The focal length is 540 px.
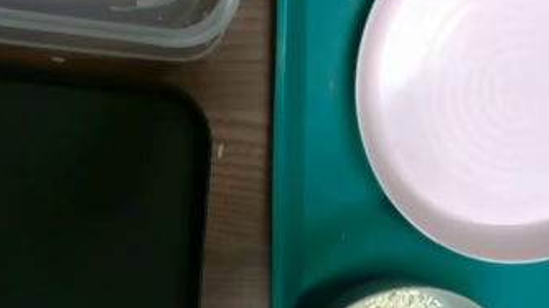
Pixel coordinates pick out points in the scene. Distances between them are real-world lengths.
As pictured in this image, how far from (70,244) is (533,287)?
0.256 metres

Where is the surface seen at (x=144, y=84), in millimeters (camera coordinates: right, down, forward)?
(-60, -32, 273)

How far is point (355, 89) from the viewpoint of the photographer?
25.6cm

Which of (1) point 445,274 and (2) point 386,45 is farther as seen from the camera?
(1) point 445,274

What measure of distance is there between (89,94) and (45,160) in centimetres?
3.8

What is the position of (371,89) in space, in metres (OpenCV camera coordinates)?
(0.048, -0.032, 0.265)

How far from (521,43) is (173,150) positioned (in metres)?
0.187

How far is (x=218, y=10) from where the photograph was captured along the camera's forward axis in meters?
0.265

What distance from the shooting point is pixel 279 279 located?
0.908 feet

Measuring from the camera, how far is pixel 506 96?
0.273m

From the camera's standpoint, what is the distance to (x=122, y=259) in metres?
0.284

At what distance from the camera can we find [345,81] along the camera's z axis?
0.902 feet

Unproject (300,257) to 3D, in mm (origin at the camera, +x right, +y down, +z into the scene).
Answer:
(14, 56, 286)

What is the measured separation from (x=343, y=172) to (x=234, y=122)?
61mm

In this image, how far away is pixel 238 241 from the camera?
0.287 meters

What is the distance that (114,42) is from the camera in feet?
0.877

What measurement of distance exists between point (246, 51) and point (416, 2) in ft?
0.285

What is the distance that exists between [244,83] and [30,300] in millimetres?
153

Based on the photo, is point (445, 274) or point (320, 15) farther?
point (445, 274)

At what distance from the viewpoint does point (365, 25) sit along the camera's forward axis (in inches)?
10.66
